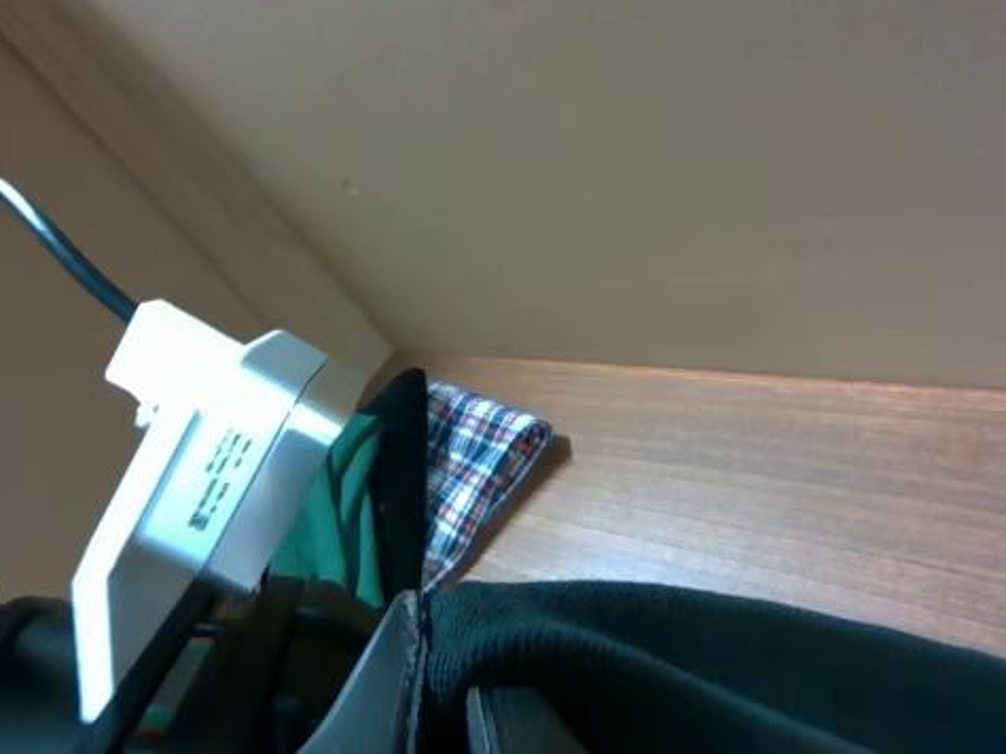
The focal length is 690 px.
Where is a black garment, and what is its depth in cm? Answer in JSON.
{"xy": [401, 403], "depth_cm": 70.9}
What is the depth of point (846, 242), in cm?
43.2
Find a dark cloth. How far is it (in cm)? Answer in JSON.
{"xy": [513, 634], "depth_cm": 7.7}
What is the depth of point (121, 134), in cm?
75.6
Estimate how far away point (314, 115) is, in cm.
65.5
